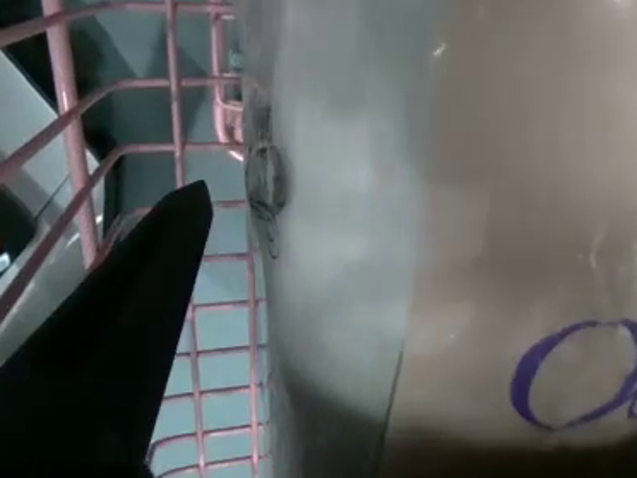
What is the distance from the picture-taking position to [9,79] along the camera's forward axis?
55.5 centimetres

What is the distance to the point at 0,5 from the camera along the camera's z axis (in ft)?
1.874

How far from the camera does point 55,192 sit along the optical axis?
0.606 meters

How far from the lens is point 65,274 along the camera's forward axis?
24.99 inches
